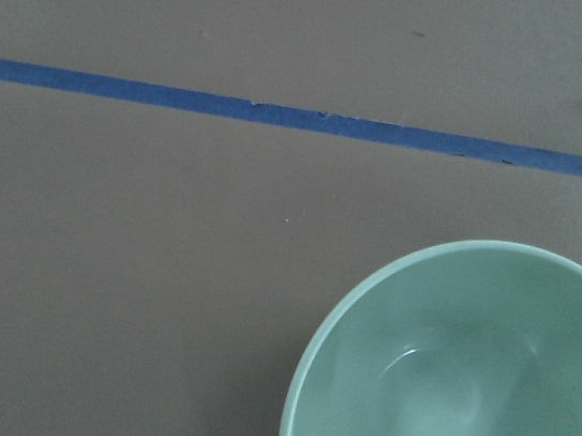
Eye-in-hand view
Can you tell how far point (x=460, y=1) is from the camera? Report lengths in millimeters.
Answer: ~245 mm
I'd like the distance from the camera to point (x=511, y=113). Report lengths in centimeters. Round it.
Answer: ~24 cm
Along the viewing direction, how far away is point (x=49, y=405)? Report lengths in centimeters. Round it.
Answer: ~20 cm
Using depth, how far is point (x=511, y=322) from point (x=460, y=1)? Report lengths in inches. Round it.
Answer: ~6 in
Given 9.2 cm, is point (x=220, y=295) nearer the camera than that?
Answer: no
